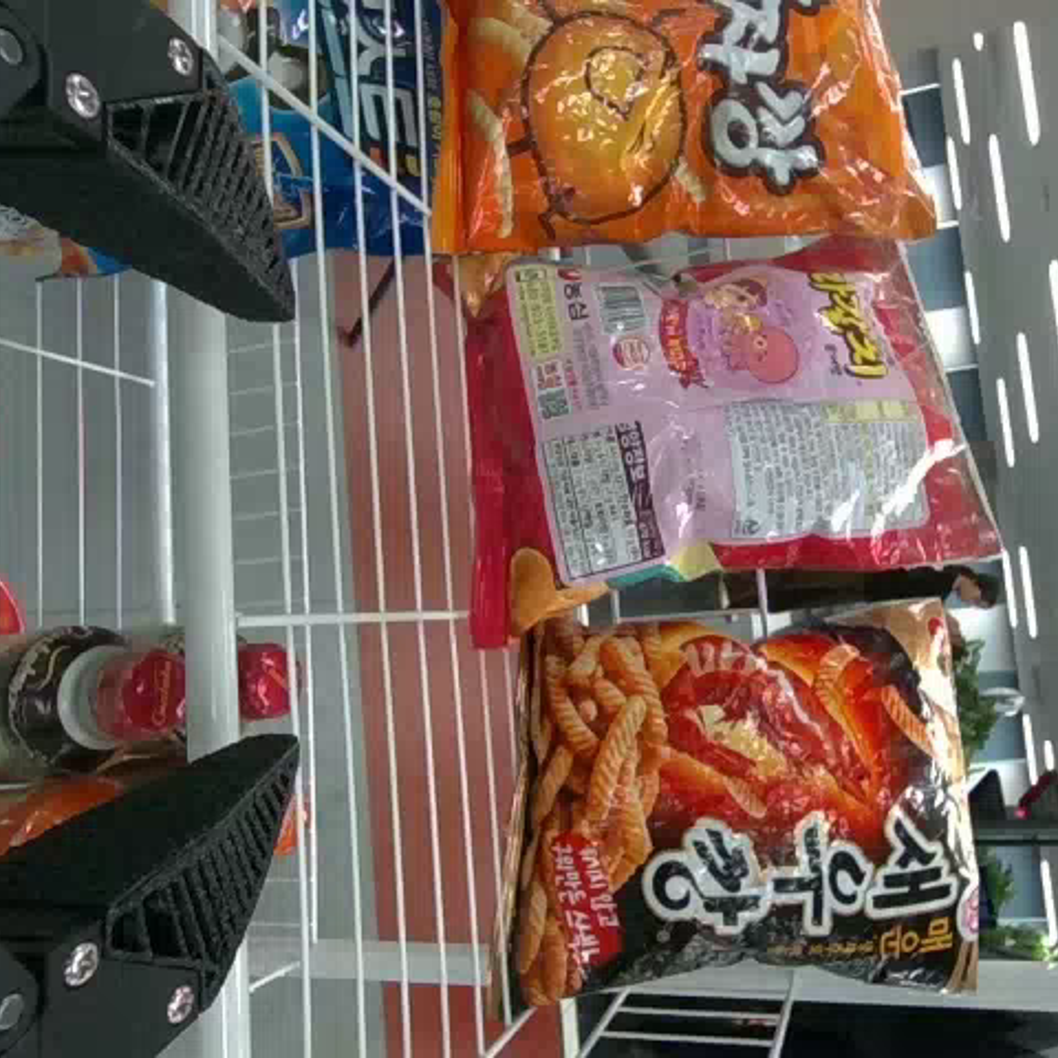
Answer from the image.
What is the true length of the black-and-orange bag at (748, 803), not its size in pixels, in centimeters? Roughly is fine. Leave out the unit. 19
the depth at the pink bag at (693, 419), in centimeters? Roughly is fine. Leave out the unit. 35
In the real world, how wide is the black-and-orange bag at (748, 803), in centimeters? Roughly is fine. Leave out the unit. 13
